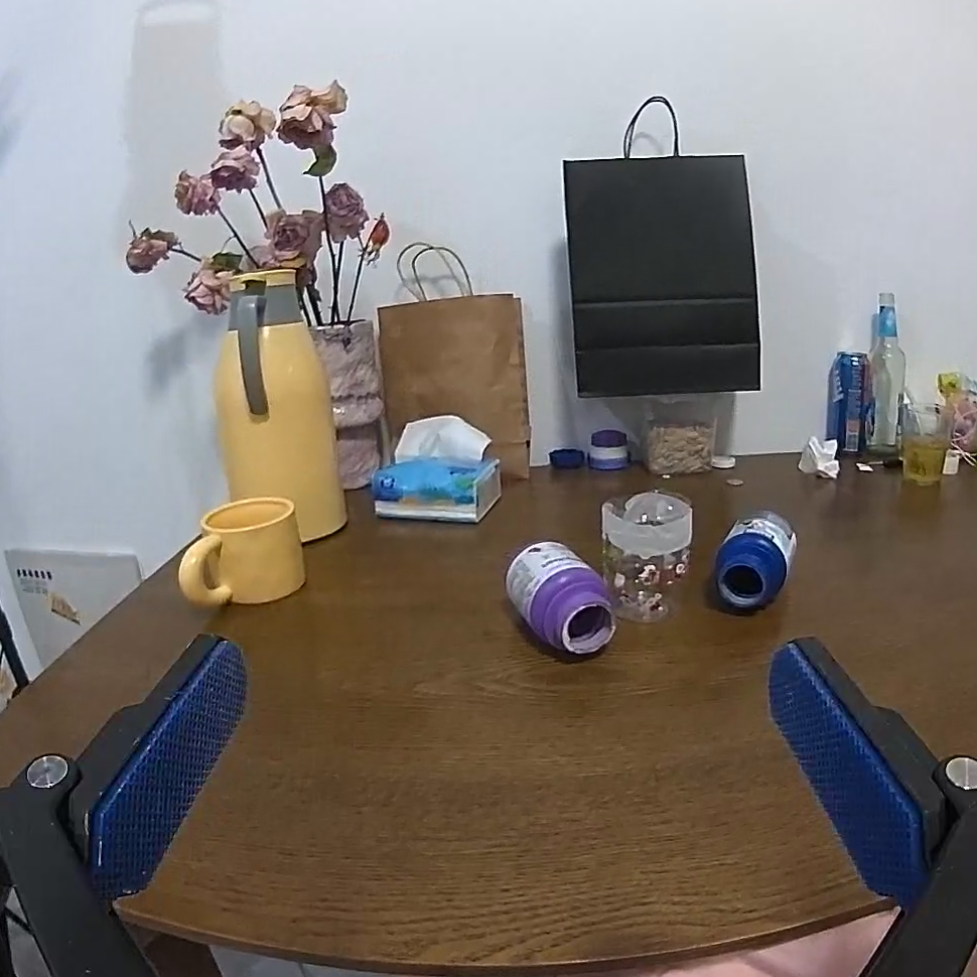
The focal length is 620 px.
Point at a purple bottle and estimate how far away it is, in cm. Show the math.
Location: (561, 597)
Edges: (528, 632), (592, 568)
Size in the image = √((592 - 528)² + (632 - 568)²) = 91 px
Actual size ≈ 6.6 cm
Distance from the camera = focal length · actual size / size in the image = 620 · 6.6 / 91 = 45.0 cm
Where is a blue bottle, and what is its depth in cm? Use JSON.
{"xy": [754, 562], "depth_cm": 45.1}
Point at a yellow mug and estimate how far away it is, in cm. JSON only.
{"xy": [248, 564], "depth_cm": 52.3}
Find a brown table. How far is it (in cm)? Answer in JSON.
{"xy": [510, 775], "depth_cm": 31.8}
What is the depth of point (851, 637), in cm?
41.4
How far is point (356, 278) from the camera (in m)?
0.896
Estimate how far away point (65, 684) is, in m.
0.385
